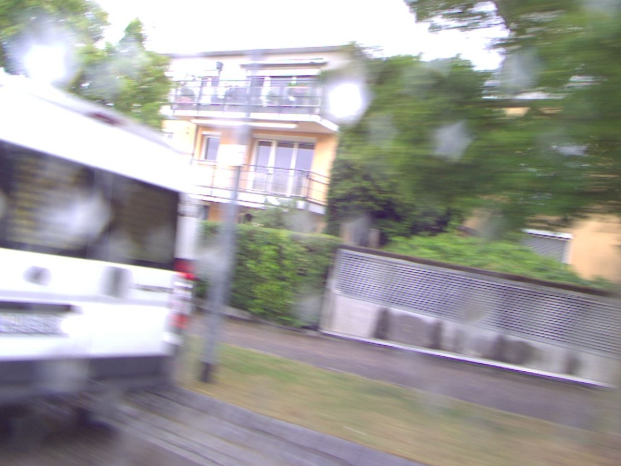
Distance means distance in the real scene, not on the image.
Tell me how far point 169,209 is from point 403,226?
28.7 feet

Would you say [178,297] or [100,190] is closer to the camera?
[100,190]

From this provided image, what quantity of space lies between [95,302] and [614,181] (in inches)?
171

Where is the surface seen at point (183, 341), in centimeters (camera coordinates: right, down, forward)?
(-109, 90, 474)

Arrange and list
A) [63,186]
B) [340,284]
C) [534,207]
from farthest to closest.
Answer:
[340,284], [534,207], [63,186]

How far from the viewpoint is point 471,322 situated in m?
9.64

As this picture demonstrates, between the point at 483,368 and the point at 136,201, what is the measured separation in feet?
23.1

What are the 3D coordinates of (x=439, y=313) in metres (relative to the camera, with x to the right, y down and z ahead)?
(2.40, 1.43, 10.01)

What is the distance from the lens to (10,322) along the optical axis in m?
3.68

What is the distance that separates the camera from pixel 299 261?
11624mm

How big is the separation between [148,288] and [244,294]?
7.69 m

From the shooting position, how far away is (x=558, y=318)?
350 inches

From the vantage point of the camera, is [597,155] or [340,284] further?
[340,284]

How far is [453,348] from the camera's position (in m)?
9.80

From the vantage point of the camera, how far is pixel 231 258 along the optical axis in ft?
18.8

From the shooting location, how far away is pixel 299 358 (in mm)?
8649

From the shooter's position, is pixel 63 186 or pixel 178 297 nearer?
pixel 63 186

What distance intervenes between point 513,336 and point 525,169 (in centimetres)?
580

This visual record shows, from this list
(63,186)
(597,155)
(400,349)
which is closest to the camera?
(597,155)

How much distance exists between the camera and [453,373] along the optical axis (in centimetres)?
873

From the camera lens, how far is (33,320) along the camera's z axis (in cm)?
382

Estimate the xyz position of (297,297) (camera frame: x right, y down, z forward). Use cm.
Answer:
(-25, 129, 1149)

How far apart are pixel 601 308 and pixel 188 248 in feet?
22.5
